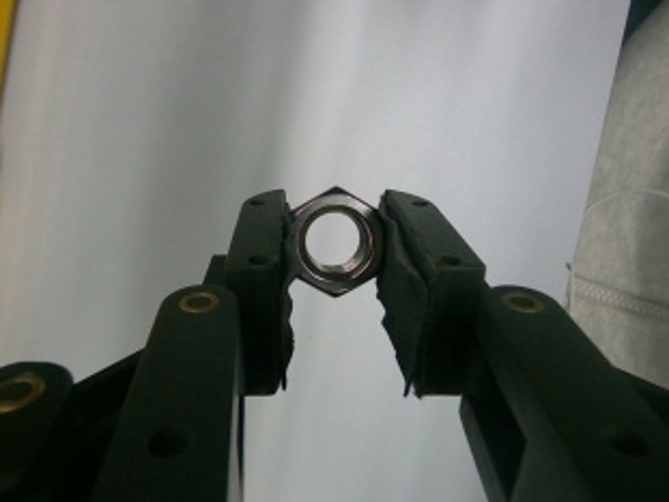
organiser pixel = not in the image
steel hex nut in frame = yes
